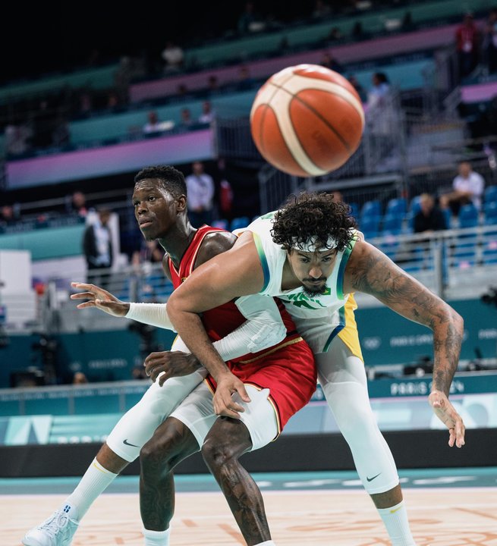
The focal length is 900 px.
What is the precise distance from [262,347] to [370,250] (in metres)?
0.62

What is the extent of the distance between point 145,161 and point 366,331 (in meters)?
9.30

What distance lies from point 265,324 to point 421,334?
24.1 ft

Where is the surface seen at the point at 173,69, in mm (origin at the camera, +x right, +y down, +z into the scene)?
(-1831, -4965, 21969)

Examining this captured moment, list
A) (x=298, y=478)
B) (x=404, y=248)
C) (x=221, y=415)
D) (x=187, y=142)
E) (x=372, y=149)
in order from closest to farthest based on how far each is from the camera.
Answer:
(x=221, y=415), (x=298, y=478), (x=404, y=248), (x=372, y=149), (x=187, y=142)

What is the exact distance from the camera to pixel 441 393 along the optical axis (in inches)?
133

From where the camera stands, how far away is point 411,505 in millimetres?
5918

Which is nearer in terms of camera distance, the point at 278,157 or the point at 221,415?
the point at 221,415

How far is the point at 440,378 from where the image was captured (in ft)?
11.4

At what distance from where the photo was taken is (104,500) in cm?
703

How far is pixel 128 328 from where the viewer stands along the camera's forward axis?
505 inches

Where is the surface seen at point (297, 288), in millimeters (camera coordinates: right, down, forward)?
(198, 63, 3676)

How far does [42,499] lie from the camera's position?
7.12m

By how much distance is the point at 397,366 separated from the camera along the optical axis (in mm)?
10422

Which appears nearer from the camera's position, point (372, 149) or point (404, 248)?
point (404, 248)

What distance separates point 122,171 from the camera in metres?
19.5

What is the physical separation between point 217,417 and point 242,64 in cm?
1762

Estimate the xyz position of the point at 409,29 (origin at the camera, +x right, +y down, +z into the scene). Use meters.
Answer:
(3.37, -5.09, 18.86)

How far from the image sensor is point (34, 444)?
357 inches

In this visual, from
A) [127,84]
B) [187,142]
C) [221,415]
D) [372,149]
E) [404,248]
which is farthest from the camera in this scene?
[127,84]

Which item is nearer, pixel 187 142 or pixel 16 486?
pixel 16 486

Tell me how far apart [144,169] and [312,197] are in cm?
94

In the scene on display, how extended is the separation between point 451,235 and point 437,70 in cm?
656
